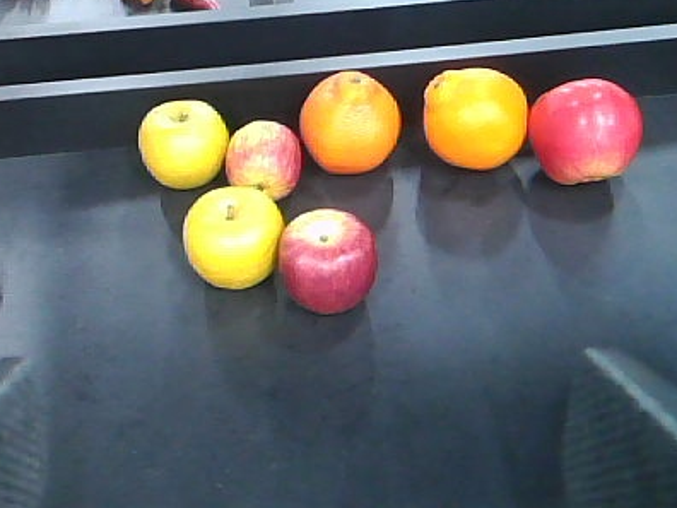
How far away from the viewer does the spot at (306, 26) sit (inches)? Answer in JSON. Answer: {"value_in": 33.8}
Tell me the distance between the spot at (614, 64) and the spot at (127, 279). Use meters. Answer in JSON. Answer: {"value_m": 0.501}
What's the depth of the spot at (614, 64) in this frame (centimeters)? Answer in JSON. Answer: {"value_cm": 82.1}
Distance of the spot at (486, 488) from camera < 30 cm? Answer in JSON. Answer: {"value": false}
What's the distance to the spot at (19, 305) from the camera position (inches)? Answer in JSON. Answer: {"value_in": 26.6}
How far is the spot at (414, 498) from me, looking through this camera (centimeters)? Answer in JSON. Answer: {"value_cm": 56.1}
